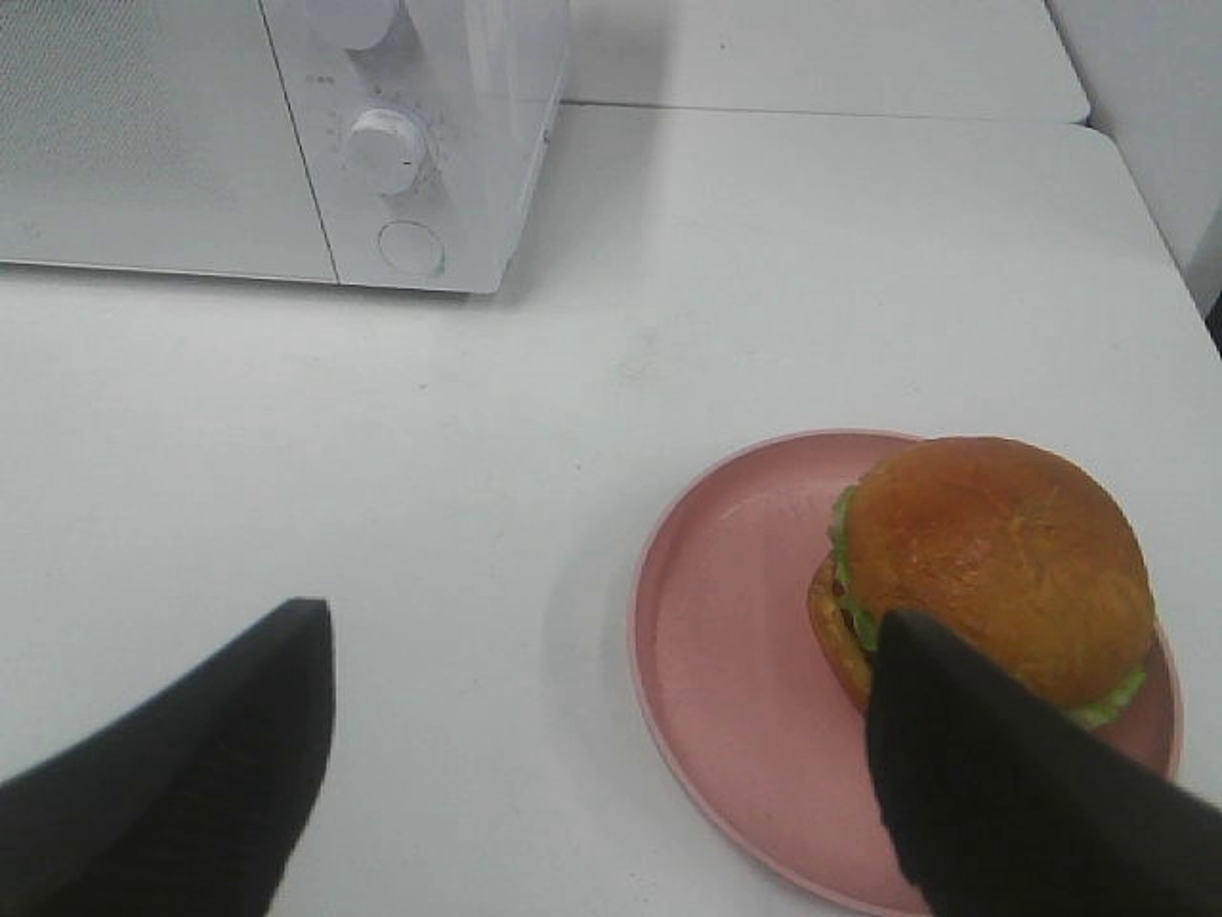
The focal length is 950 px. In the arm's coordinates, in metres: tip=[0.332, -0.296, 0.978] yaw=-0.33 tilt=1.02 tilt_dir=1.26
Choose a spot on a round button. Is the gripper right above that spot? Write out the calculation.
Round button: pixel (409, 247)
Spot straight below the gripper: below the picture
Offset right in the picture ≈ -0.107 m
Offset up in the picture ≈ 0.342 m
Picture right, in the arm's axes = (cos(yaw), sin(yaw)) = (cos(-0.33), sin(-0.33)) = (0.946, -0.324)
Picture up, in the arm's axes = (-sin(yaw), cos(yaw)) = (0.324, 0.946)
Move = offset right * picture right + offset up * picture up = -0.107 * (0.946, -0.324) + 0.342 * (0.324, 0.946) = (0.010, 0.358) m
New position = tip + move = (0.332, -0.296) + (0.010, 0.358) = (0.342, 0.062) m
Distance to move = sqrt(0.010^2 + 0.358^2) = 0.358 m
Lined up (within 0.02 m)? 0.358 >= 0.02, so no
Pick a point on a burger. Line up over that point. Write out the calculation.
Burger: pixel (986, 533)
Spot straight below the gripper: below the picture
Offset right in the picture ≈ 0.122 m
Offset up in the picture ≈ 0.113 m
Picture right, in the arm's axes = (cos(yaw), sin(yaw)) = (cos(-0.33), sin(-0.33)) = (0.946, -0.324)
Picture up, in the arm's axes = (-sin(yaw), cos(yaw)) = (0.324, 0.946)
Move = offset right * picture right + offset up * picture up = 0.122 * (0.946, -0.324) + 0.113 * (0.324, 0.946) = (0.152, 0.067) m
New position = tip + move = (0.332, -0.296) + (0.152, 0.067) = (0.484, -0.229) m
Distance to move = sqrt(0.152^2 + 0.067^2) = 0.166 m
Already lined up (within 0.02 m)? 0.166 >= 0.02, so no
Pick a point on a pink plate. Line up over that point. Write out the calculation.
Pink plate: pixel (753, 721)
Spot straight below the gripper: below the picture
Offset right in the picture ≈ 0.053 m
Offset up in the picture ≈ 0.085 m
Picture right, in the arm's axes = (cos(yaw), sin(yaw)) = (cos(-0.33), sin(-0.33)) = (0.946, -0.324)
Picture up, in the arm's axes = (-sin(yaw), cos(yaw)) = (0.324, 0.946)
Move = offset right * picture right + offset up * picture up = 0.053 * (0.946, -0.324) + 0.085 * (0.324, 0.946) = (0.078, 0.063) m
New position = tip + move = (0.332, -0.296) + (0.078, 0.063) = (0.410, -0.233) m
Distance to move = sqrt(0.078^2 + 0.063^2) = 0.100 m
Already lined up (within 0.02 m)? 0.100 >= 0.02, so no
